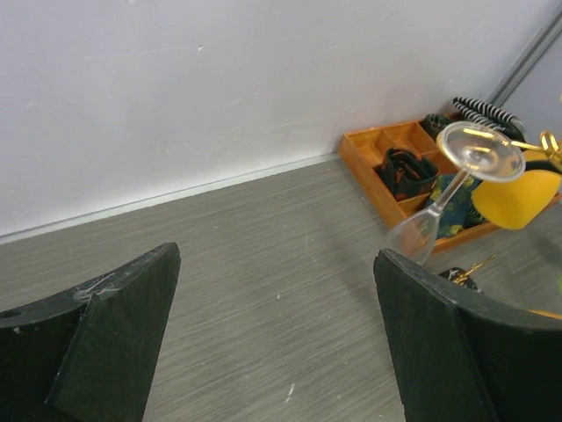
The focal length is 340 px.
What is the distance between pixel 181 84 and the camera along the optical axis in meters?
0.431

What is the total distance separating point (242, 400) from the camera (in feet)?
1.322

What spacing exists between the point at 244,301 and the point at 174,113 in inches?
10.66

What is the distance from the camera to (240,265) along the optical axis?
1.653 feet

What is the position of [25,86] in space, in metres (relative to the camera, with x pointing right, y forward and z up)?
(-0.264, 0.352, 0.130)

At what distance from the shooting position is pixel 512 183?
0.443 meters

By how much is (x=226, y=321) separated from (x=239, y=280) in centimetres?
6.2

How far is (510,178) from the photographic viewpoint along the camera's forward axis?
26.3cm

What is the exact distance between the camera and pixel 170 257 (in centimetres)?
13.9

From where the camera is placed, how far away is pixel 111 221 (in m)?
0.512

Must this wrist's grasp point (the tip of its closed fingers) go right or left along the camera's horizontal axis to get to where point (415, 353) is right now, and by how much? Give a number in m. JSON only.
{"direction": "right", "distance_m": 0.044}

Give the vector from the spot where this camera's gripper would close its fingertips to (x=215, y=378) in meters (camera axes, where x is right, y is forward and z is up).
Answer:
(-0.077, 0.263, -0.183)

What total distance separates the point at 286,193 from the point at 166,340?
299 mm

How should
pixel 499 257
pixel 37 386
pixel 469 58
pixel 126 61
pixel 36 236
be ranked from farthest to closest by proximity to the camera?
pixel 469 58
pixel 499 257
pixel 36 236
pixel 126 61
pixel 37 386

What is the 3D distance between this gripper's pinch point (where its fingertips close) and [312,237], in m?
0.407

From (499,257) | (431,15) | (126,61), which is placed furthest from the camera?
(499,257)

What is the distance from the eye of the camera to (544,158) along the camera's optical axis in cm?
33.8

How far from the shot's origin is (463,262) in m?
0.570

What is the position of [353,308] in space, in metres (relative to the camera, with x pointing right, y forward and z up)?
(0.104, 0.493, -0.137)

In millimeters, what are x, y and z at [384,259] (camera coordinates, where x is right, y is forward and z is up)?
(41, 137, -19)

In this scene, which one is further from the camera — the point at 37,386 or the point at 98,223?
the point at 98,223

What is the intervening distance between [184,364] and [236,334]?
0.072m

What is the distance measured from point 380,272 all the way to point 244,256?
389 mm

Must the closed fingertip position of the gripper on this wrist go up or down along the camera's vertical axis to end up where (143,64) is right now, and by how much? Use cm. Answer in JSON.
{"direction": "up", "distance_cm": 18.6}

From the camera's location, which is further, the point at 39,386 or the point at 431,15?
the point at 431,15

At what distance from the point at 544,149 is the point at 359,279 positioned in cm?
28.8

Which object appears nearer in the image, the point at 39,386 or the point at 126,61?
the point at 39,386
